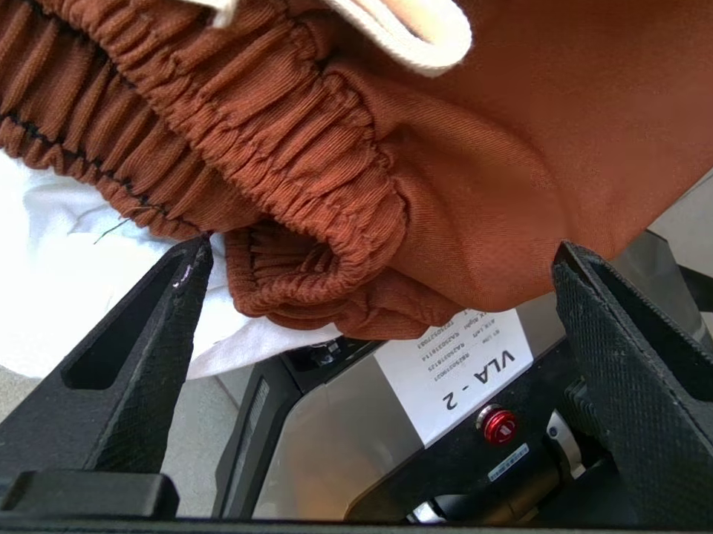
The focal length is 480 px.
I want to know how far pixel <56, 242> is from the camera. about 13.8 centimetres
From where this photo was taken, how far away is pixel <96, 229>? about 14.1 centimetres
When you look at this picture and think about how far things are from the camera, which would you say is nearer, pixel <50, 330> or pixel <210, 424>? pixel <50, 330>
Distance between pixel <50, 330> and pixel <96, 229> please about 3.3 centimetres
